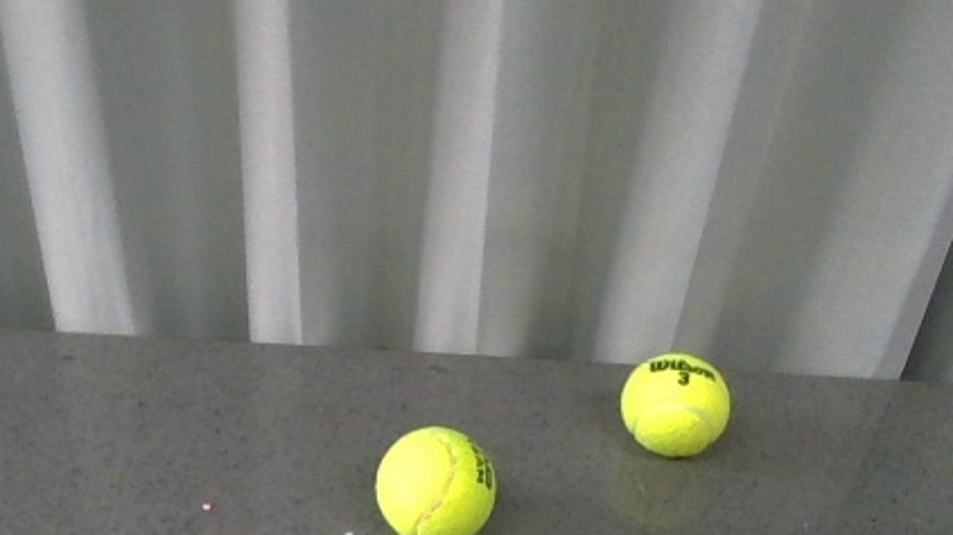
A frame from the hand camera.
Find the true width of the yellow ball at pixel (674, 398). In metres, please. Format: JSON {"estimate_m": 0.066}
